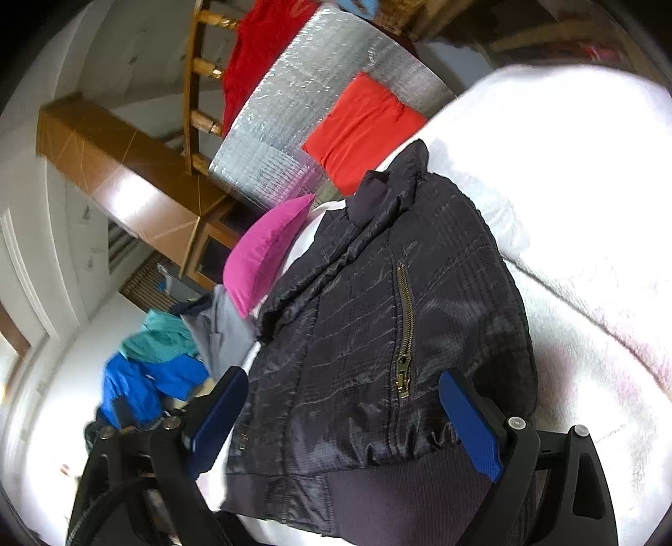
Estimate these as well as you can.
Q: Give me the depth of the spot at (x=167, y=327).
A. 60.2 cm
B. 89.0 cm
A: B
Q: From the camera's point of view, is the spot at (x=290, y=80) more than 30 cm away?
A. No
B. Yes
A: B
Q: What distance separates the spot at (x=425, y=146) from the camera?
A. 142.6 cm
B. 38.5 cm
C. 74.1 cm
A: B
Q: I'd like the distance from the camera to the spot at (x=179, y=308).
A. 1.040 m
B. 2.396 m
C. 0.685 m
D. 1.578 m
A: A
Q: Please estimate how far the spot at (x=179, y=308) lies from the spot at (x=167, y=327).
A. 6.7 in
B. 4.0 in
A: A
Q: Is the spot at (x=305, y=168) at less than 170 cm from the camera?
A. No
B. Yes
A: B
